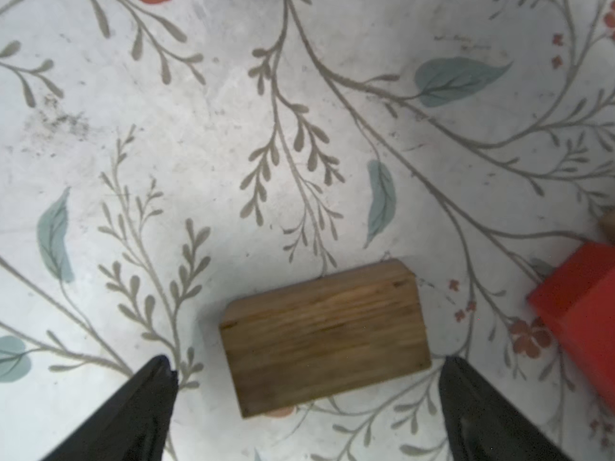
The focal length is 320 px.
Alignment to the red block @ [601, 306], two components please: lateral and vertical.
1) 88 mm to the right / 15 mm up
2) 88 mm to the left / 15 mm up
1
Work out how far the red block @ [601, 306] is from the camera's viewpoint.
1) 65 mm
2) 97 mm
2
